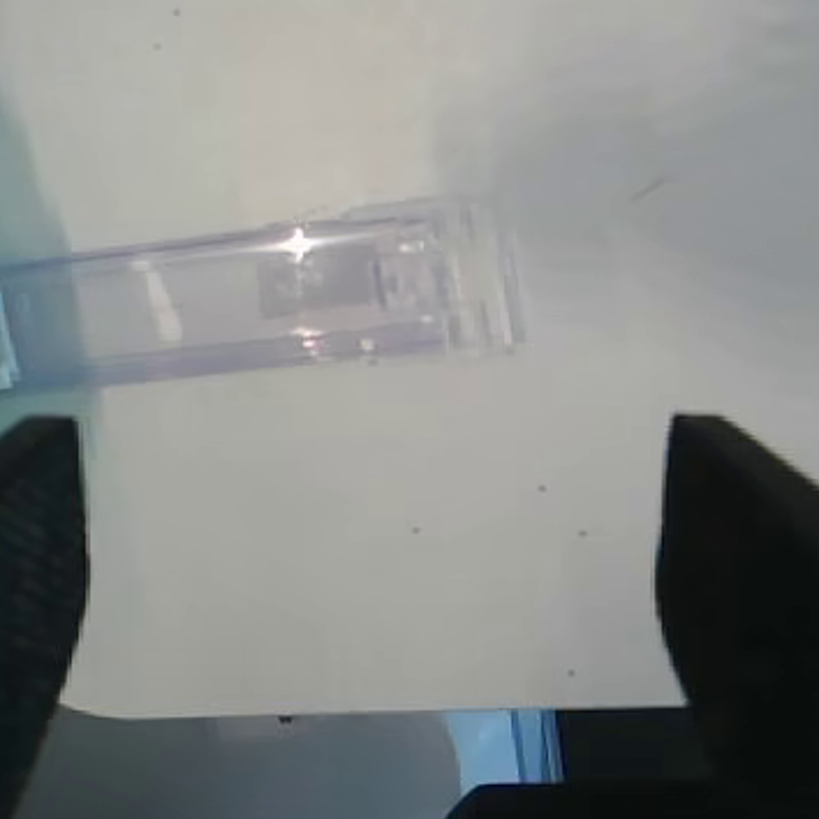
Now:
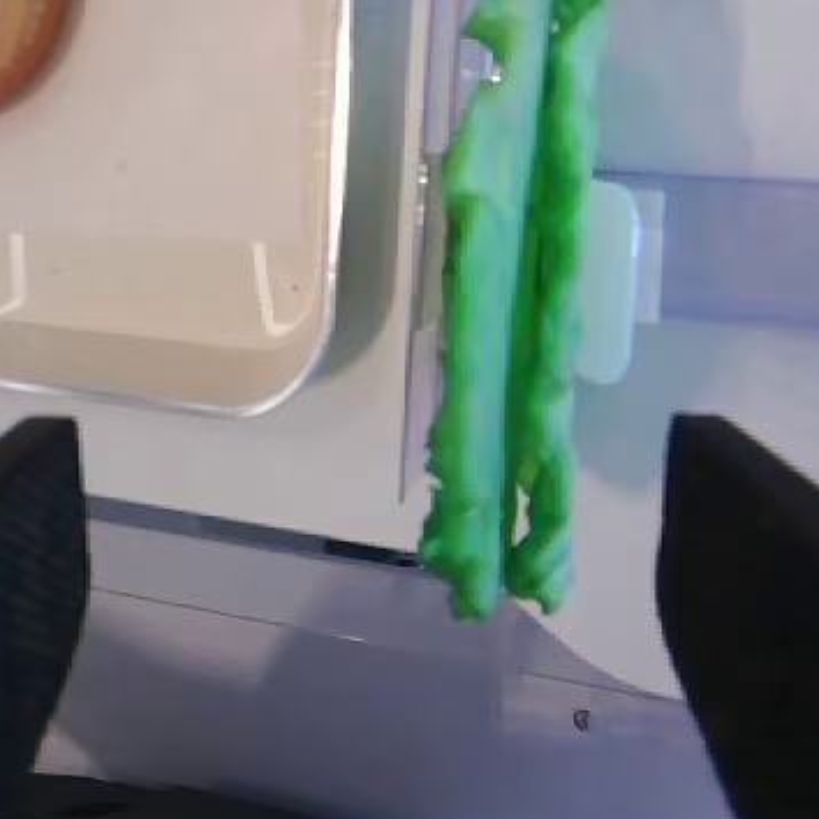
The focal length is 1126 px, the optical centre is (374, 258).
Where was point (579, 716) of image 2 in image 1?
[283, 718]
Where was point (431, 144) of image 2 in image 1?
out of view
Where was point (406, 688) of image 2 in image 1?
[122, 728]
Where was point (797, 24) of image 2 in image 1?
[63, 123]
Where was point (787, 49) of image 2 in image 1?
[63, 146]
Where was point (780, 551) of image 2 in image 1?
on the gripper
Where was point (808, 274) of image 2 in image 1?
[134, 337]
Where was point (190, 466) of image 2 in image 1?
out of view
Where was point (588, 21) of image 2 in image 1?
out of view
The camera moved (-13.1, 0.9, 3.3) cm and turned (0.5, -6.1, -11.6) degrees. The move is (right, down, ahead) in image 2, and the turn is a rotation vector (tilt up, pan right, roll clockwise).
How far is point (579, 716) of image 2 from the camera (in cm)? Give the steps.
Same point in image 1: (283, 718)
Lens distortion: small
Corrected for the turn = (283, 718) rotated by (-0.5, 6.1, 11.6) degrees = (311, 710)
Parallax in x = 311 - 579 = -268 px
Pixels from centre = 311 - 374 = -63 px
Depth = (focal length · move right - pixels from centre · move ahead) / parallax = (1126 · (-13.1) - (-63) · 3.3) / (-268) = (-14750.6 - (-207.9)) / (-268) = -14542.7 / (-268) = 54.3 cm
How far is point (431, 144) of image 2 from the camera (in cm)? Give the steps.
Same point in image 1: out of view, so can't triangulate
Depth ≈ 27.8 cm
